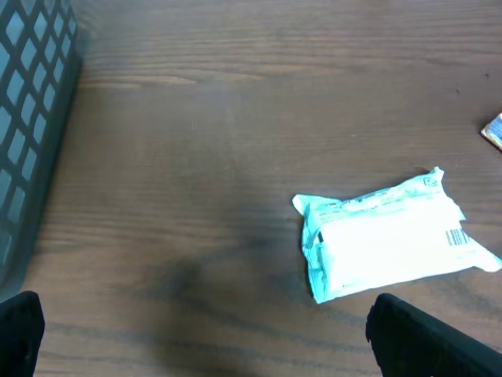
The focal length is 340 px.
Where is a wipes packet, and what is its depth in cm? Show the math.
Position in the image: (384, 238)
Endpoints: (302, 251), (462, 220)
Apparent span = sqrt((462 - 302)**2 + (251 - 220)**2) = 163 px
True span ~ 11.2 cm
Distance from the camera = focal length * true span / apparent span = 340 * 11.2 / 163 = 23.4 cm
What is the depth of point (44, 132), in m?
0.298
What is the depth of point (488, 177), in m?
0.277
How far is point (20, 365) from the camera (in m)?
0.088
